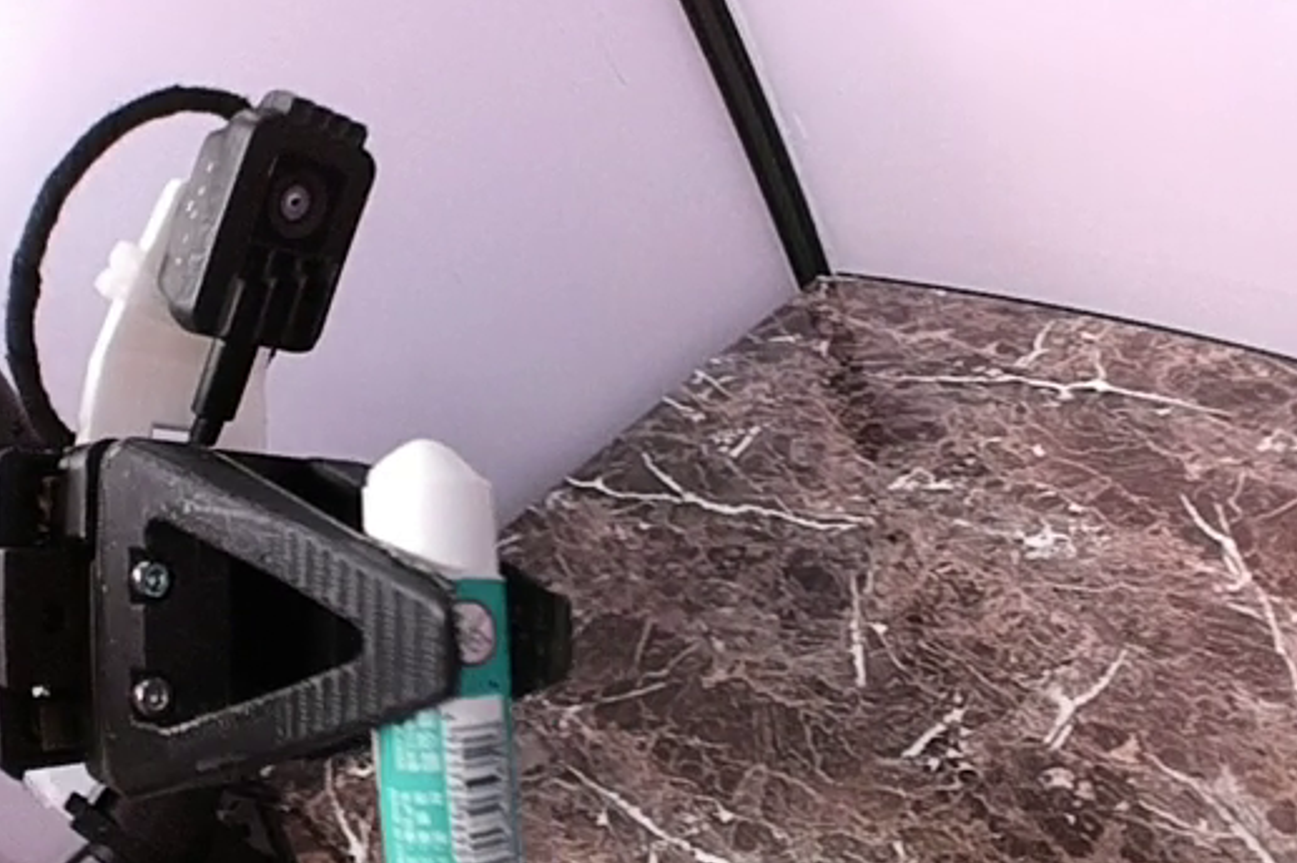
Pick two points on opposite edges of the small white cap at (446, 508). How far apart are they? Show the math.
True size ~ 2.0 cm
Edges: (365, 508), (492, 508)
Size in the image = 492 - 365 = 127 px
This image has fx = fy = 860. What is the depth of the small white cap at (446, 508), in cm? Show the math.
Depth = focal length * true size / size in the image = 860 * 2.0 / 127 = 13.5 cm
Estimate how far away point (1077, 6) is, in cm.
44.7
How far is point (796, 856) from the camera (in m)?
0.390
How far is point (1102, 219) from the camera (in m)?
0.553
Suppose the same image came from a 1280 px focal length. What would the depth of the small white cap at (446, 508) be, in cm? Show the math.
Depth = focal length * true size / size in the image = 1280 * 2.0 / 127 = 20.2 cm
